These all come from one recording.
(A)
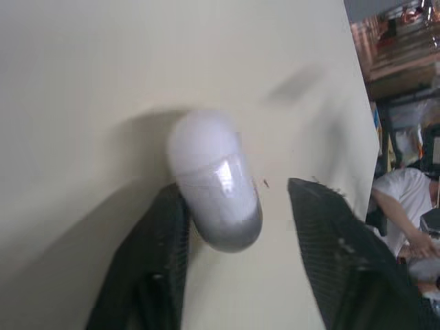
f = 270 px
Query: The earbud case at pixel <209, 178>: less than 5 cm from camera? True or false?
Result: false
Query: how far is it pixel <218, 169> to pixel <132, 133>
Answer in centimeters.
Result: Around 3 cm.
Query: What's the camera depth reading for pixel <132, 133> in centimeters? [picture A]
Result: Its depth is about 9 cm.
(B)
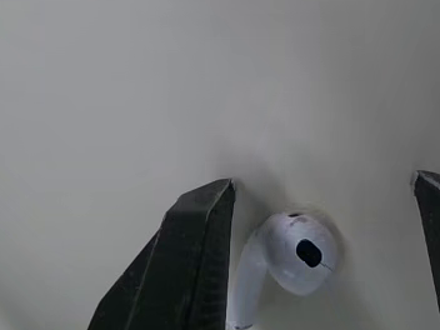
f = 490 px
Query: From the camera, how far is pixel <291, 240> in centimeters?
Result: Maybe 10 cm.
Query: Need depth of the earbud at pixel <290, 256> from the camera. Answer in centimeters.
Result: The earbud at pixel <290, 256> sits about 10 cm away.
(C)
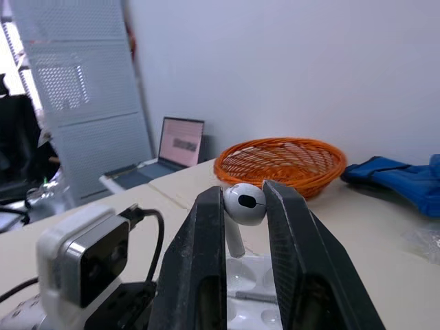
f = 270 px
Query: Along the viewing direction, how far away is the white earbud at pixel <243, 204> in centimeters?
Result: The white earbud at pixel <243, 204> sits about 10 cm away.
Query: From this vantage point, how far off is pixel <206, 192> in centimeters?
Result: Somewhere near 9 cm.
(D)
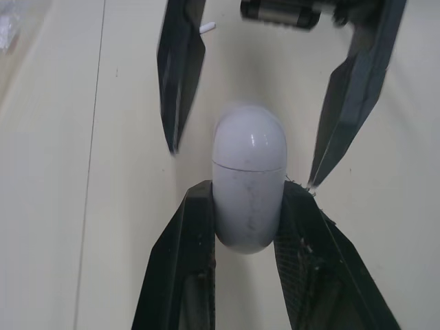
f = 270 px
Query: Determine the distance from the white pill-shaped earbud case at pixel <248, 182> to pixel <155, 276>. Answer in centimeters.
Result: I'd say 3 cm.
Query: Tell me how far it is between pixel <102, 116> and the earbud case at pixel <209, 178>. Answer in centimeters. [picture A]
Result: My estimate is 4 cm.
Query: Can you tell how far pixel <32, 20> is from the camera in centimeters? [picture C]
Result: Its depth is about 114 cm.
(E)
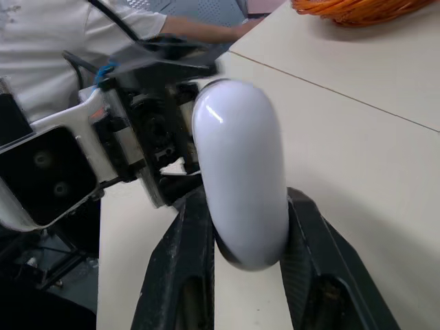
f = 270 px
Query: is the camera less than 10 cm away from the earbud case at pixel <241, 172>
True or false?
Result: true
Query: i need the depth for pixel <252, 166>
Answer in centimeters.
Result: Its depth is about 6 cm.
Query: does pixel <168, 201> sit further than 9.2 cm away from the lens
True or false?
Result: true
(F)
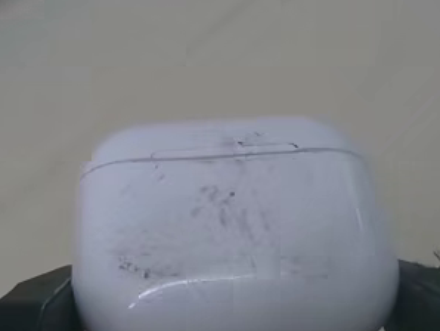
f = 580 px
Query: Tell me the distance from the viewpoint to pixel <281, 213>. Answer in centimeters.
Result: It's 9 cm away.
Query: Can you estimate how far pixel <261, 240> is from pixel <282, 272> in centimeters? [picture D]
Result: Best guess: 1 cm.
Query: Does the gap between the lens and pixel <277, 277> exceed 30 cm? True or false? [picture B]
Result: false
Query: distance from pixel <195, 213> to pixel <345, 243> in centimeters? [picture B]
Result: They're about 4 cm apart.
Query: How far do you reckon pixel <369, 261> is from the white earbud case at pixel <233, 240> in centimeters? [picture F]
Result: Roughly 2 cm in a straight line.
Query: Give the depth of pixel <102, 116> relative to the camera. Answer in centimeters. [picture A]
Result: Pixel <102, 116> sits about 8 cm away.
